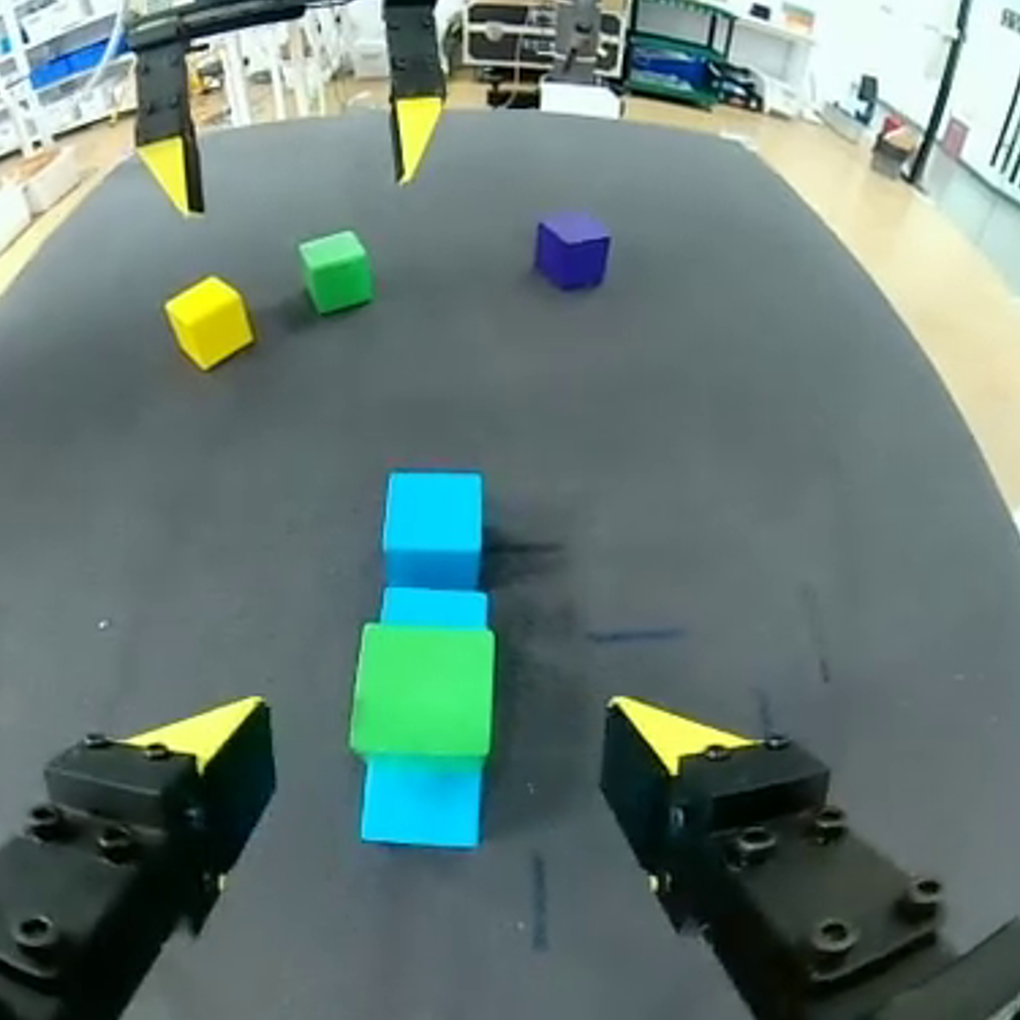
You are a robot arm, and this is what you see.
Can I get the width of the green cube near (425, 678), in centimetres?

3.0

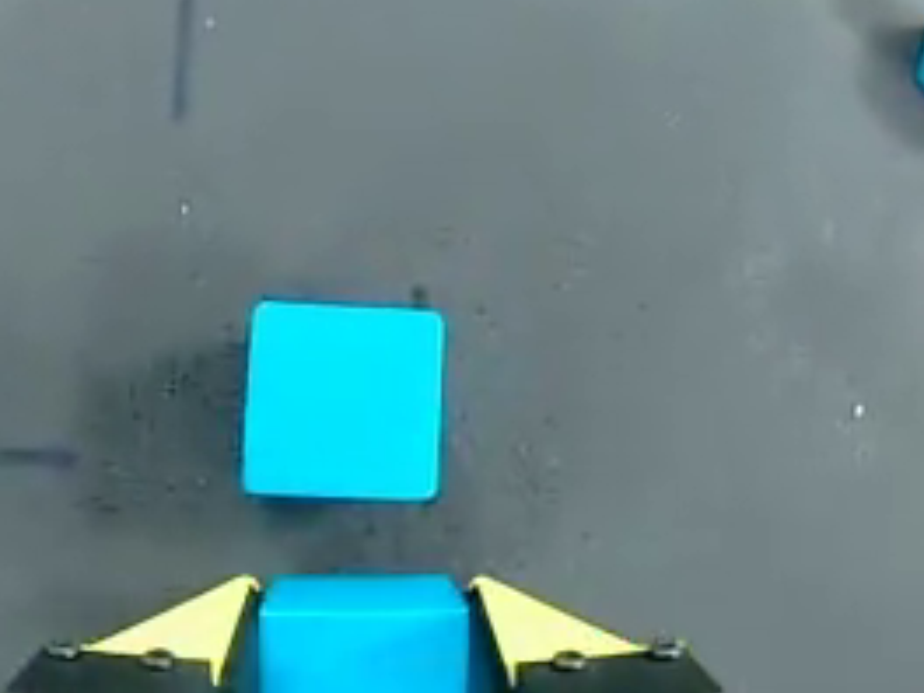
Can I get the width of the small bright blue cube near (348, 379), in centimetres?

3.0

